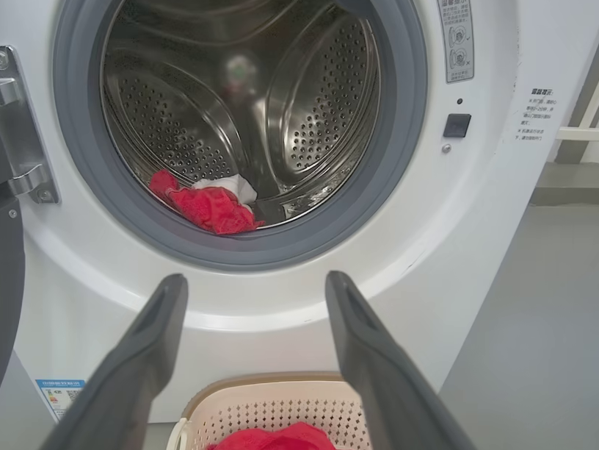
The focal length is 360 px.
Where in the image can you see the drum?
(246,115)

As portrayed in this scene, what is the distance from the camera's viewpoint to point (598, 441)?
0.591m

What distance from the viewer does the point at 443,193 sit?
1.311 ft

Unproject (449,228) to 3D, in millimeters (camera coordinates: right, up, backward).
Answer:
(159, -5, -405)

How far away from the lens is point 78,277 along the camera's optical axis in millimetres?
364

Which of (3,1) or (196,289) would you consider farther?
(196,289)

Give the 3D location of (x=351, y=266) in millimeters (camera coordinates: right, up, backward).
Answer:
(61, -50, -431)

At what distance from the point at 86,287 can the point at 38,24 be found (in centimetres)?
25.4

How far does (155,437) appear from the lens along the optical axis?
1.646 ft

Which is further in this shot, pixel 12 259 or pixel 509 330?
pixel 509 330

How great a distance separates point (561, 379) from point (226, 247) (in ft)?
2.285

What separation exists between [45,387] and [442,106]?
23.33 inches

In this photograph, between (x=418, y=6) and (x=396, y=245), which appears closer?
(x=418, y=6)

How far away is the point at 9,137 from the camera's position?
28.5cm

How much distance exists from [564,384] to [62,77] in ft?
2.968

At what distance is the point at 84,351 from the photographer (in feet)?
1.361

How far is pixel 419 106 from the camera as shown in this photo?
1.154ft

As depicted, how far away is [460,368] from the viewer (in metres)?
0.701
